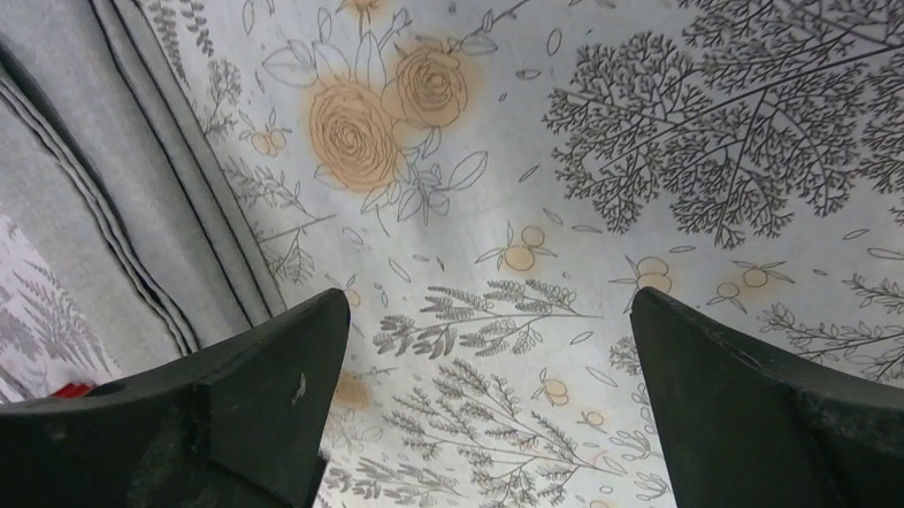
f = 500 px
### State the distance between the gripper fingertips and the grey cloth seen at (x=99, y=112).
22.6cm

